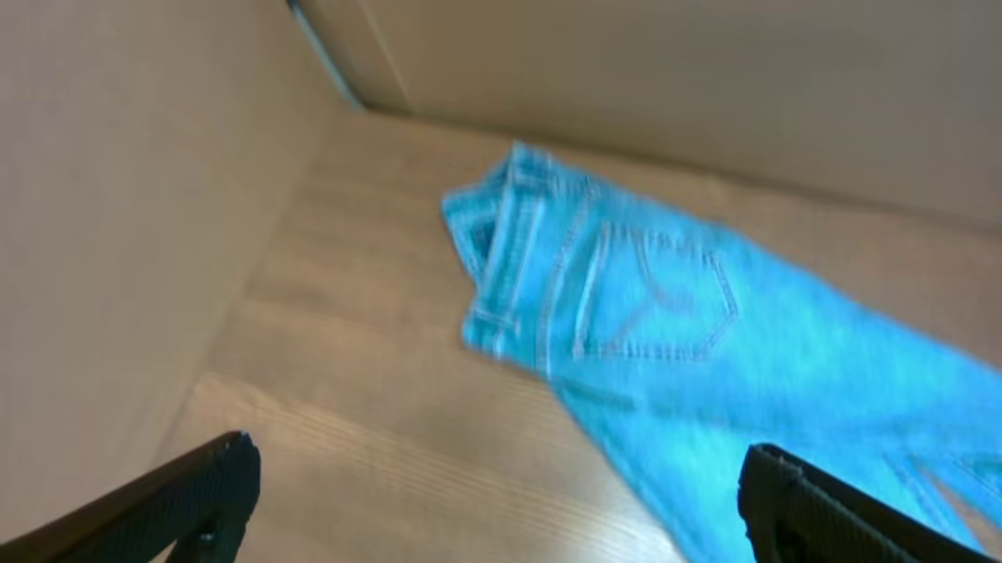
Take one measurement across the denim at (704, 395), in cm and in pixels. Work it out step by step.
Physical span ≈ 27.9 cm
Endpoints: (646, 505), (778, 258)
Span in pixels = √((778 - 646)² + (505 - 258)²) = 280 px
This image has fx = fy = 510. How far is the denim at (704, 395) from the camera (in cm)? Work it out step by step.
Depth = focal length × physical span / span in pixels = 510 × 27.9 / 280 = 50.8 cm
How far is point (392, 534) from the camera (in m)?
0.474
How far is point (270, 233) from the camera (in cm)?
62.1
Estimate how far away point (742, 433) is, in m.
0.466
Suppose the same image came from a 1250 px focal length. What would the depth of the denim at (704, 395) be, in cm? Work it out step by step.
Depth = focal length × physical span / span in pixels = 1250 × 27.9 / 280 = 124.6 cm
